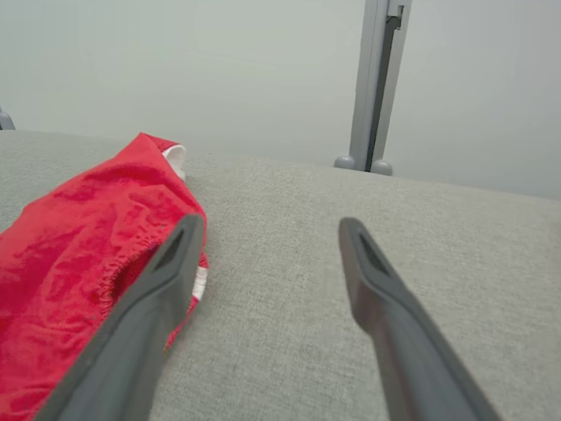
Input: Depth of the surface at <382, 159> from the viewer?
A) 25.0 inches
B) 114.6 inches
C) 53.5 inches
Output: A) 25.0 inches
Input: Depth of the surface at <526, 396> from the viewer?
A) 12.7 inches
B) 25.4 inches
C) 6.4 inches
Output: C) 6.4 inches
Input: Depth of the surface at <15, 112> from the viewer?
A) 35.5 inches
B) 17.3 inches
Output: A) 35.5 inches
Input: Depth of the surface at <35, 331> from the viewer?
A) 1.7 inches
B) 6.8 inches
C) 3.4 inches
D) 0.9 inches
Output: B) 6.8 inches
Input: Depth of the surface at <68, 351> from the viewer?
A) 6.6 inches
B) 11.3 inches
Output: A) 6.6 inches
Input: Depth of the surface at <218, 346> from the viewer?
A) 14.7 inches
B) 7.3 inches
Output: B) 7.3 inches
